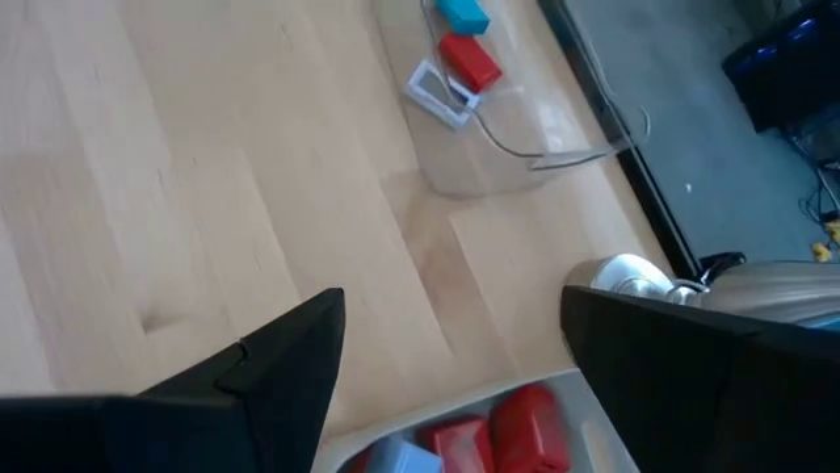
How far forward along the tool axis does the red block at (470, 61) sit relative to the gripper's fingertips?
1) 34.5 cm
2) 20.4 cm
1
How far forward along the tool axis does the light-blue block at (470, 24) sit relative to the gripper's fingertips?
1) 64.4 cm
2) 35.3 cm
2
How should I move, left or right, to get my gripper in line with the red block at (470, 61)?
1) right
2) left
1
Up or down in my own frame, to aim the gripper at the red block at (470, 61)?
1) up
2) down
1
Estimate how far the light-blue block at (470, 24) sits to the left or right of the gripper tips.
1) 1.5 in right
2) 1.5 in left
1
